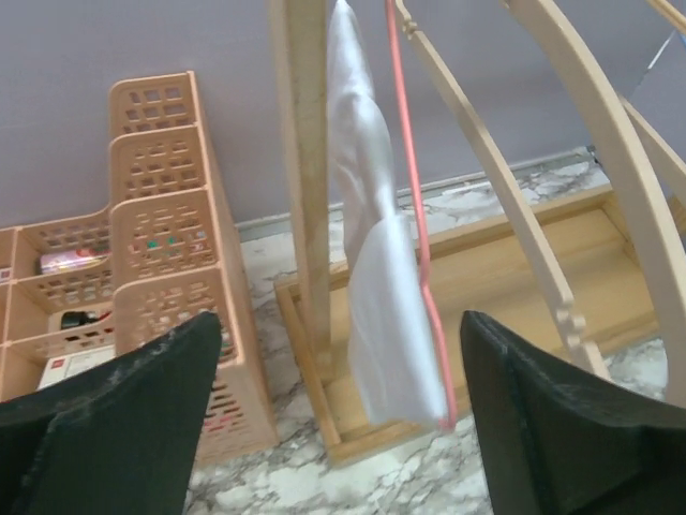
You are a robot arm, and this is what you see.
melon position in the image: No melon visible.
peach plastic organiser visible: Yep.
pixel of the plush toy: Not in the image.
